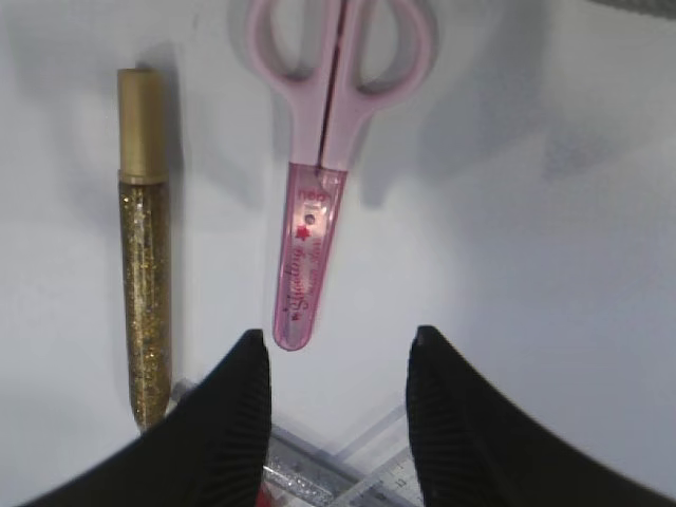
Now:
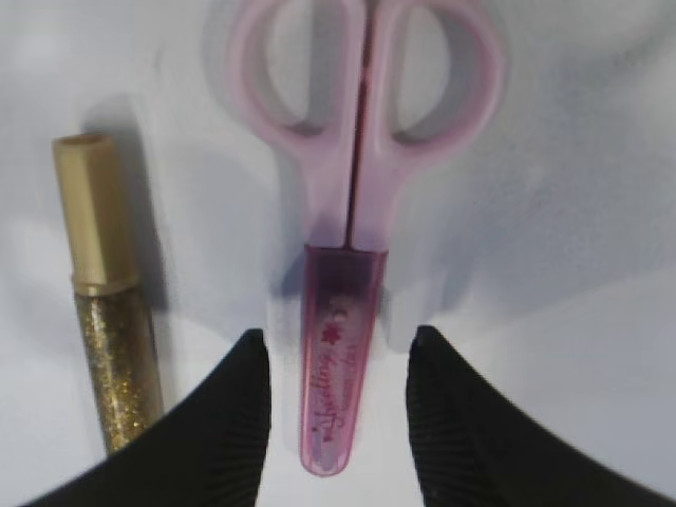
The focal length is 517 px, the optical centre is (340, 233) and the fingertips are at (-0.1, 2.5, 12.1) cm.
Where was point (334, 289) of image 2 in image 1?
[307, 196]
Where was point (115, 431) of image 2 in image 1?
[136, 295]
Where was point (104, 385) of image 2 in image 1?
[131, 255]
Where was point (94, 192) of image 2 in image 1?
[143, 107]
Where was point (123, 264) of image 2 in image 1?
[157, 166]
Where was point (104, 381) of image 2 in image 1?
[132, 253]
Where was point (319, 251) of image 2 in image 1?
[298, 167]
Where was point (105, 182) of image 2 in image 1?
[151, 101]
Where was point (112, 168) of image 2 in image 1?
[156, 94]
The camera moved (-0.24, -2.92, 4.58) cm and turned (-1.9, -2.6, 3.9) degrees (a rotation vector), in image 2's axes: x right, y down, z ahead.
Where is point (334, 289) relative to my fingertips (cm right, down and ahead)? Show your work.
In image 1: (307, 196)
Lens distortion: small
Without the rotation = (307, 196) rotated by (1.9, 2.6, -3.9) degrees = (327, 180)
Disparity in y = 180 - 289 = -109 px
Pixels from centre = 180 - 233 = -53 px
Depth = (focal length · move down - pixels from centre · move ahead) / disparity = (517 · (-2.92) - (-53) · 4.58) / (-109) = (-1509.64 - (-242.74)) / (-109) = -1266.9 / (-109) = 11.6 cm
Right of the camera = (x - centre x) · depth / focal length = (334 - 340) · 11.6 / 517 = -0.1 cm
Down from the camera = (y - centre y) · depth / focal length = (289 - 233) · 11.6 / 517 = 1.3 cm
From the fingertips = (right, down, depth) - fingertips = (-0.1, 1.3, 11.6) - (-0.1, 2.5, 12.1) = (0.0, -1.2, -0.5) cm
Would closing now pinch that exact spot? maybe
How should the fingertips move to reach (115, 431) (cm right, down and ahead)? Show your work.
In image 1: (136, 295)
Lens distortion: small
Without the rotation = (136, 295) rotated by (1.9, 2.6, -3.9) degrees = (167, 289)
Disparity in y = 289 - 431 = -142 px
Pixels from centre = 289 - 233 = 56 px
Depth = (focal length · move down - pixels from centre · move ahead) / disparity = (517 · (-2.92) - 56 · 4.58) / (-142) = (-1509.64 - 256.48) / (-142) = -1766.12 / (-142) = 12.4 cm
Right of the camera = (x - centre x) · depth / focal length = (115 - 340) · 12.4 / 517 = -5.4 cm
Down from the camera = (y - centre y) · depth / focal length = (431 - 233) · 12.4 / 517 = 4.7 cm
From the fingertips = (right, down, depth) - fingertips = (-5.4, 4.7, 12.4) - (-0.1, 2.5, 12.1) = (-5.3, 2.2, 0.3) cm
Would closing now pinch that exact spot? no
